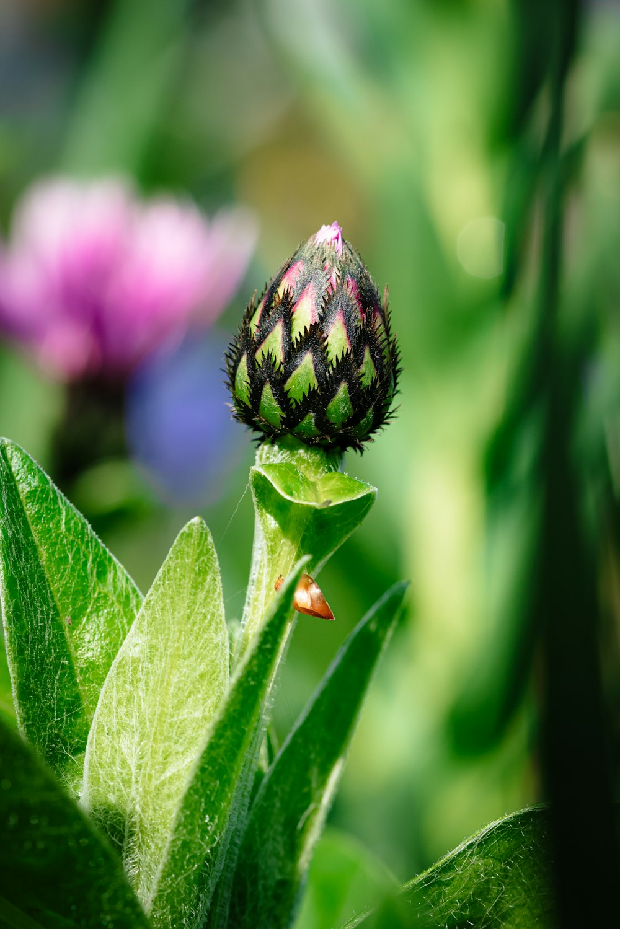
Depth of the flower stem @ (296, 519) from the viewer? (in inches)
5.3

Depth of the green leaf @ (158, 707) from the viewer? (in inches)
5.1

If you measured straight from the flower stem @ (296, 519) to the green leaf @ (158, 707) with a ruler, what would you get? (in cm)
2.3

